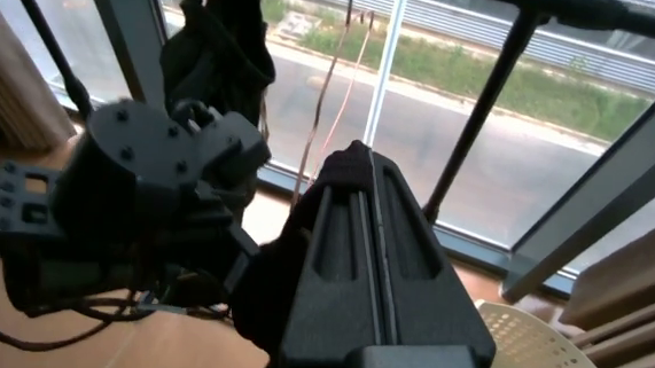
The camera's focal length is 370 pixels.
In terms of distance to the camera, between the surface at (507, 312) and the surface at (265, 219) the larger belongs to the surface at (265, 219).
The distance from the camera to the surface at (610, 283) is 103 cm.
The scene depth at the surface at (2, 312) is 119 cm.
The scene depth at the surface at (303, 72) is 112 cm.
The depth of the surface at (542, 353) is 105 cm.
Going straight from the surface at (507, 312) to the surface at (2, 312) covers 155 cm.
The camera is separated from the surface at (170, 15) by 115 cm.
